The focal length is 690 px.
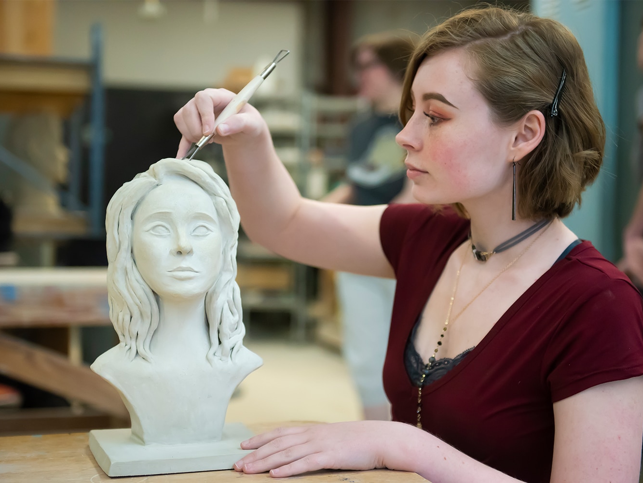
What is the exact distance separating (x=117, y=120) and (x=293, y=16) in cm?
210

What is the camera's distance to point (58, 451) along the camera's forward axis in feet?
3.35

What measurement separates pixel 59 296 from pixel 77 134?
104 inches

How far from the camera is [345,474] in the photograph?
3.09ft

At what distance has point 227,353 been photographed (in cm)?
109

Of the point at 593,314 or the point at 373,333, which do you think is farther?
the point at 373,333

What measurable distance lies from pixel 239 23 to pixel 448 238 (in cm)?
630

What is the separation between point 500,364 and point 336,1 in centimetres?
640

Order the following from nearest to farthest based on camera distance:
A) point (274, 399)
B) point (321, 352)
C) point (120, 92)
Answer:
1. point (274, 399)
2. point (321, 352)
3. point (120, 92)

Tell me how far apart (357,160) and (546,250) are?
1.70 m

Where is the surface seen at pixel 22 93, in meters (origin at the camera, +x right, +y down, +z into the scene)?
(-1.32, -0.65, 3.08)

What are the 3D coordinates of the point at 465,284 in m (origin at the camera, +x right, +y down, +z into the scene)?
(0.26, 0.08, 1.26)

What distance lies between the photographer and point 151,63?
7095 mm

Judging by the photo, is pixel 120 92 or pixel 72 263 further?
pixel 120 92

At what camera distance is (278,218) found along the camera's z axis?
4.57 ft

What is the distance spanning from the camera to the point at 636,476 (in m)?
1.00

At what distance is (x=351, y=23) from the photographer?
678 centimetres

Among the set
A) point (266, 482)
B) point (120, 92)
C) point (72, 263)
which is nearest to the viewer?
point (266, 482)

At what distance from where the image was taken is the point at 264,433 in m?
1.03

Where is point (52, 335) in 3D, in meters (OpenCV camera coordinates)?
(-1.12, 0.39, 2.90)

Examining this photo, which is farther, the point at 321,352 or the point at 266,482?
the point at 321,352

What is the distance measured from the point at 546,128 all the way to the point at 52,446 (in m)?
0.93

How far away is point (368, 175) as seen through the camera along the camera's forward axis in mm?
2712
